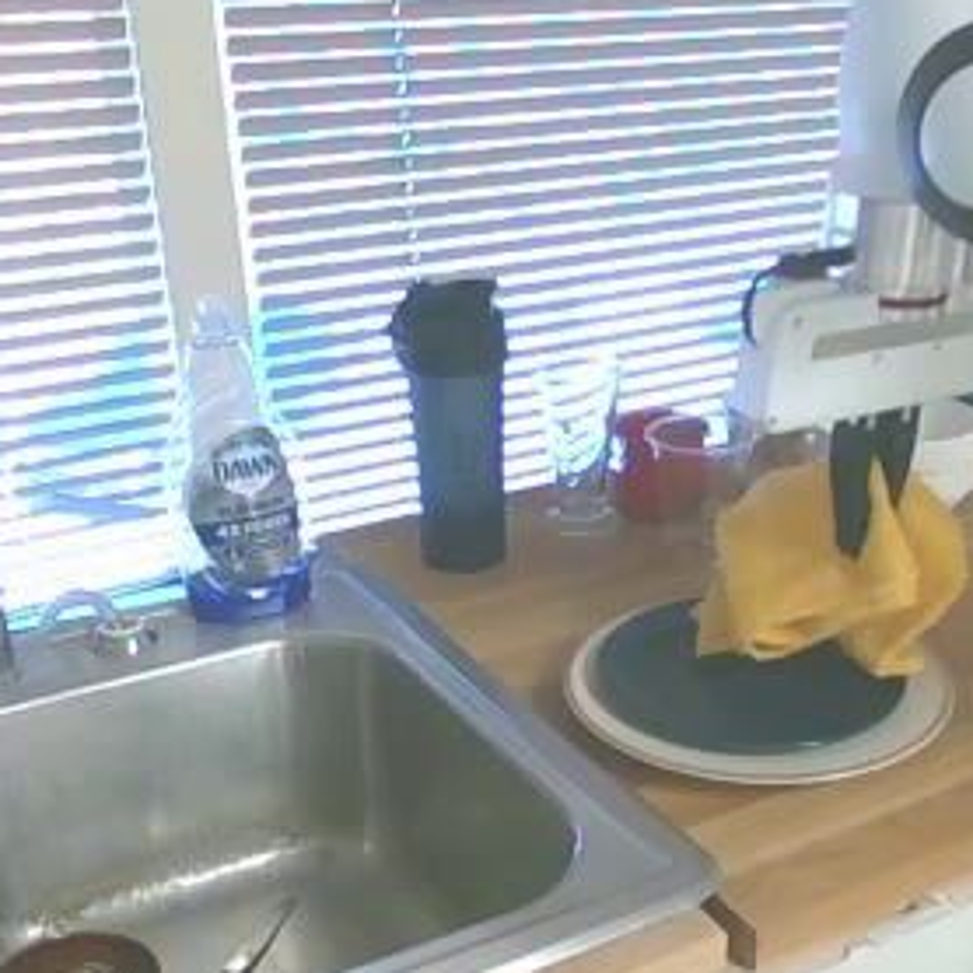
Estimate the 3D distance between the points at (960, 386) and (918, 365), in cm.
4.1
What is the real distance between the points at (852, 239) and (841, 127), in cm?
6.0
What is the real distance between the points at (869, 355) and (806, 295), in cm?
5.9
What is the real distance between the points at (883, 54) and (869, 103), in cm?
2.5
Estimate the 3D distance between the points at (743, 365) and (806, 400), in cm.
4.1
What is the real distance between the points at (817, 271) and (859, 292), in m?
0.03
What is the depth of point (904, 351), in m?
0.80
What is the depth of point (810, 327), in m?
0.76
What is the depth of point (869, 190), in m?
0.74
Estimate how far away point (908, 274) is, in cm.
75.4
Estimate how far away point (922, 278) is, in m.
0.76
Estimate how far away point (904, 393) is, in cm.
81.5
